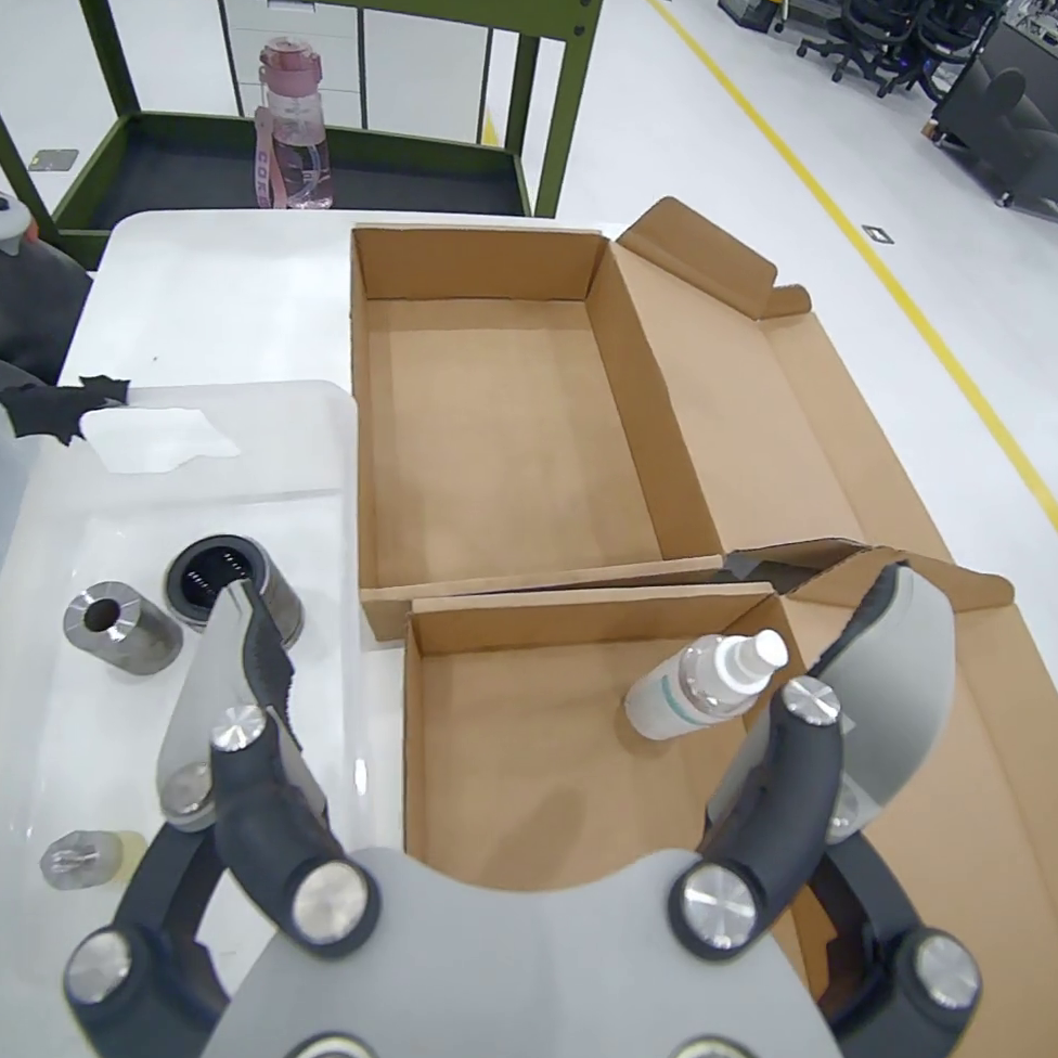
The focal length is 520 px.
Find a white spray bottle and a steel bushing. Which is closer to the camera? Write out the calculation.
White spray bottle: pixel (706, 686), depth ≈ 23.2 cm
Steel bushing: pixel (121, 623), depth ≈ 25.6 cm
Depths: 23.2 < 25.6
Answer: white spray bottle
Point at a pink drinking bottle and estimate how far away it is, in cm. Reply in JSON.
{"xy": [287, 125], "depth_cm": 68.9}
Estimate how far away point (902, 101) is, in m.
2.851
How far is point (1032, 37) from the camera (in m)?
1.935
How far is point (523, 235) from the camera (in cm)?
42.6
